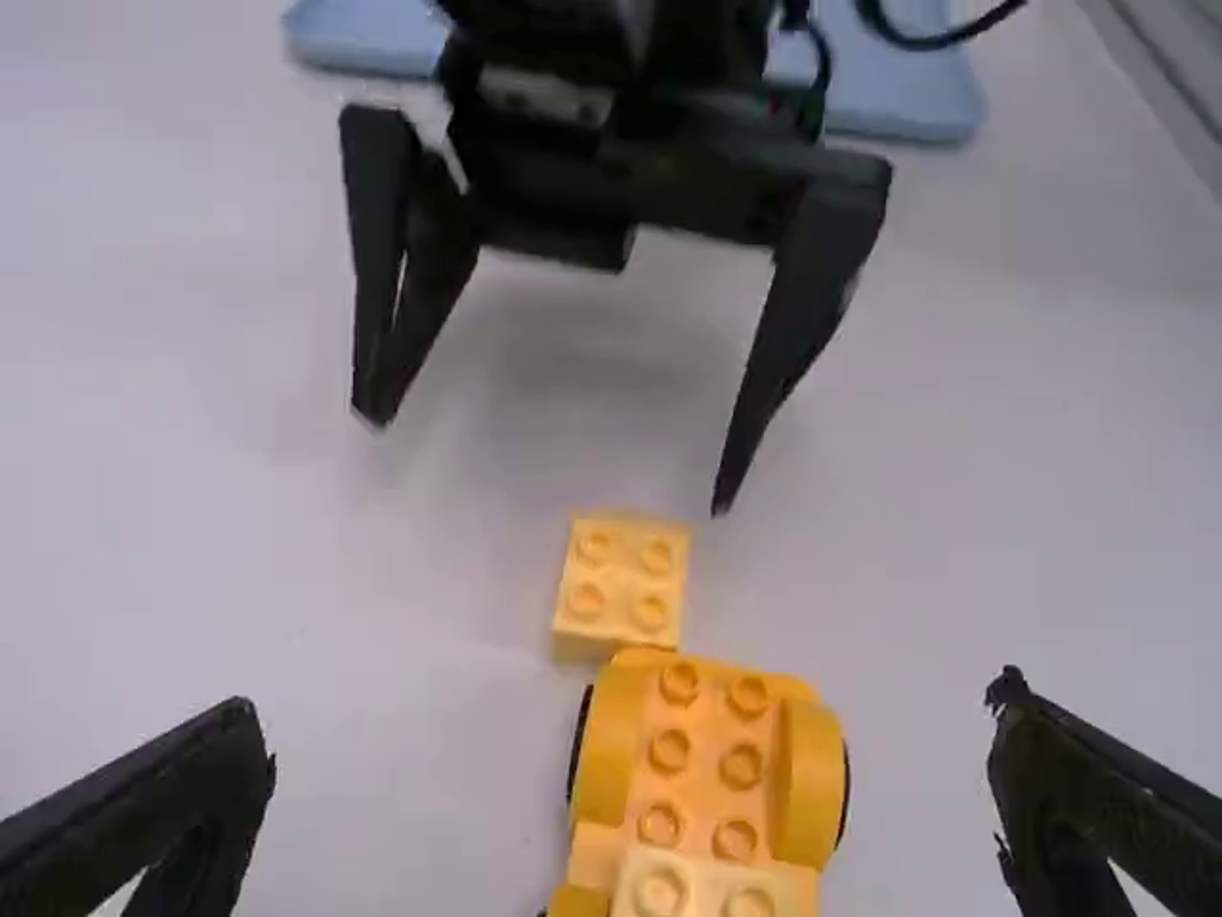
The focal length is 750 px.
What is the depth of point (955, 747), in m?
0.194
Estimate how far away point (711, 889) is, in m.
0.136
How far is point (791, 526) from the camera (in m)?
0.233
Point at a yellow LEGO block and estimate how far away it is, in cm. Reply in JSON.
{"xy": [625, 564], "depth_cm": 19.7}
